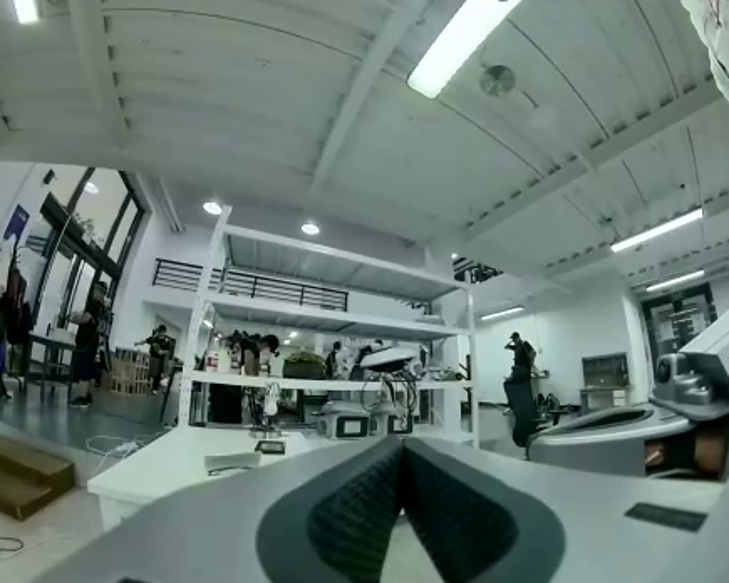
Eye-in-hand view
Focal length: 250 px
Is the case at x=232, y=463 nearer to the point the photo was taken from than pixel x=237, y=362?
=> yes
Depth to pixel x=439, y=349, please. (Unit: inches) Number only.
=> 90.7
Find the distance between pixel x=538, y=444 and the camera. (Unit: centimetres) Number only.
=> 12.1
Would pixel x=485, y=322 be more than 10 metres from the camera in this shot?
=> no
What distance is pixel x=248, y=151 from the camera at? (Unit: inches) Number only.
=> 81.8
